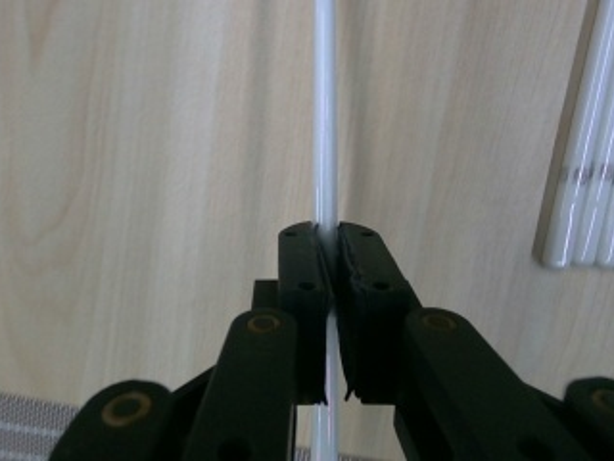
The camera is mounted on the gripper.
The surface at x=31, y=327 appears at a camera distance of 0.170 m.
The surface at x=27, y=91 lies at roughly 0.154 m from the camera.
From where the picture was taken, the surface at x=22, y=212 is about 0.162 m away.
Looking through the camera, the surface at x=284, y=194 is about 0.156 m away.
